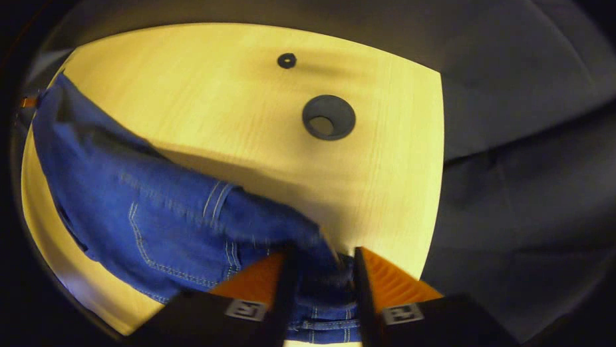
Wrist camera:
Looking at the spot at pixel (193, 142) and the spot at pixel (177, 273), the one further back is the spot at pixel (193, 142).
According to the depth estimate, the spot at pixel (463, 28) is 125 mm from the camera.
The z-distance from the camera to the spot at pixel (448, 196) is 443 mm.
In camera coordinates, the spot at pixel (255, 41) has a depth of 223 mm.
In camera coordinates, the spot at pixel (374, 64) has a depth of 232 mm.
